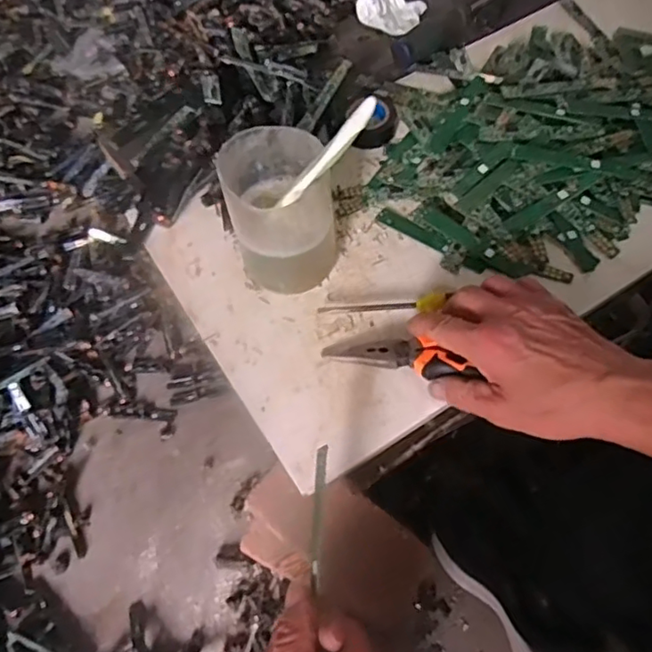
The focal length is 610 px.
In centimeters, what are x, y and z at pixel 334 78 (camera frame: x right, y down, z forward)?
(0.7, -21.5, 53.4)

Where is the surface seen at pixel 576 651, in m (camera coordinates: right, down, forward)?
(0.252, 0.327, 0.605)

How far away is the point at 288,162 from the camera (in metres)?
0.439

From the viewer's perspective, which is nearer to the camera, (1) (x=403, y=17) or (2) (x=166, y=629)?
(1) (x=403, y=17)

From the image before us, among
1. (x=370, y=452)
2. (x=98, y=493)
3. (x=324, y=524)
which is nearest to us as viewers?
(x=370, y=452)

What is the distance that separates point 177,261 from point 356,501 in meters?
0.386

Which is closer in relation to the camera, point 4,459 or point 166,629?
point 166,629

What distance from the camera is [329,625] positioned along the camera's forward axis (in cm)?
31.0

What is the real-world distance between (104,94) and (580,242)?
104.6 cm

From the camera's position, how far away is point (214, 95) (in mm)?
539

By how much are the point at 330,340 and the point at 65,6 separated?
1197mm

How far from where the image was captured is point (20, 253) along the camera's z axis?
3.321 feet

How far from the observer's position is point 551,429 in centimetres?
34.9

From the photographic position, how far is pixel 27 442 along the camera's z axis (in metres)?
0.864

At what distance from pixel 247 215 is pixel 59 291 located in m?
0.677

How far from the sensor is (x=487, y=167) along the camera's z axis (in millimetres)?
496

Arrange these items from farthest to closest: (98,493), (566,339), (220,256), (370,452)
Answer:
(98,493), (220,256), (370,452), (566,339)

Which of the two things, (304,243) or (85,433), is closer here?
(304,243)

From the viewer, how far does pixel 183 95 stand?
1.927 ft

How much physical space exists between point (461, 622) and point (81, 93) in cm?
114.5

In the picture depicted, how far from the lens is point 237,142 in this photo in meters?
0.420

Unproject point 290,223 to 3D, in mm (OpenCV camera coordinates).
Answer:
(-24, -70, 415)

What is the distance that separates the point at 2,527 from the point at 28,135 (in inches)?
27.83
